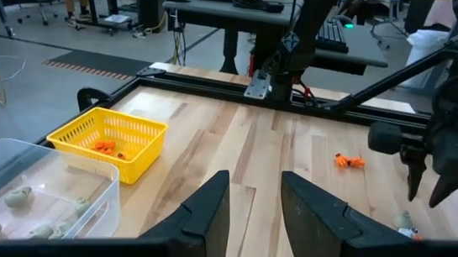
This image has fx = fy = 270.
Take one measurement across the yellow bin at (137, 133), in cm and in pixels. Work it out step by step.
True span ≈ 16.1 cm
Edges: (55, 131), (157, 156)
Span in pixels = √((157 − 55)² + (156 − 131)²) = 105 px
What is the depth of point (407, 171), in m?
0.500
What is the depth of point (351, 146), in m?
0.555
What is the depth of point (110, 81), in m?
2.760
